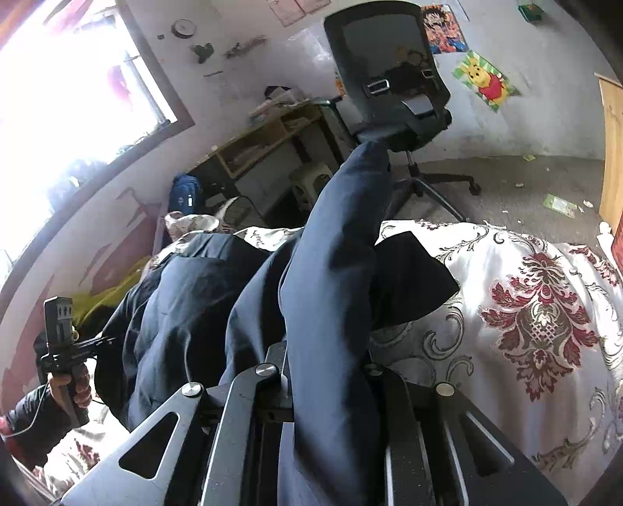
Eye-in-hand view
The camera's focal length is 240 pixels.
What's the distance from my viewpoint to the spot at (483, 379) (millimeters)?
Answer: The spot at (483, 379) sits about 163 millimeters away.
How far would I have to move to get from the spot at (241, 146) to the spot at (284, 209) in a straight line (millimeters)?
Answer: Best guess: 706 millimeters.
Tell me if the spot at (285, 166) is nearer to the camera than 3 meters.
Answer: yes
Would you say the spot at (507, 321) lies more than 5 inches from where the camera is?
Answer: yes
